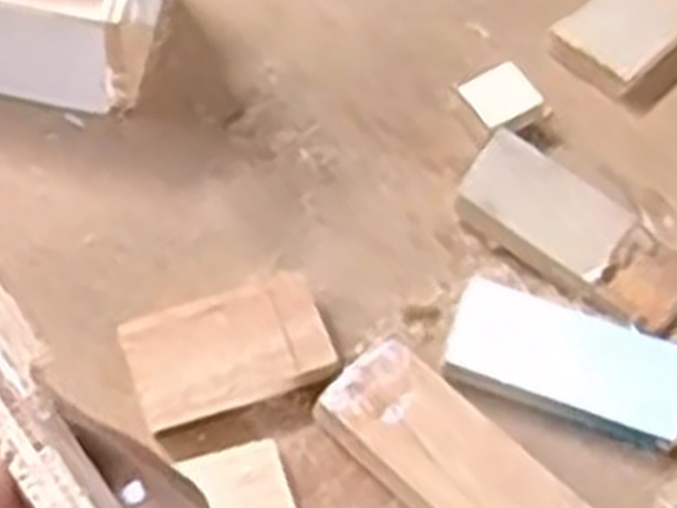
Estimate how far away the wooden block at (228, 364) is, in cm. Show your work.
Edge pixels: (132, 383), (323, 319)
True span: about 7.6 cm
Span in the image = sqrt((323 - 132)^2 + (383 - 319)^2) = 201 px
Focal length: about 1280 px
Distance = focal length * true span / span in the image = 1280 * 7.6 / 201 = 48.4 cm
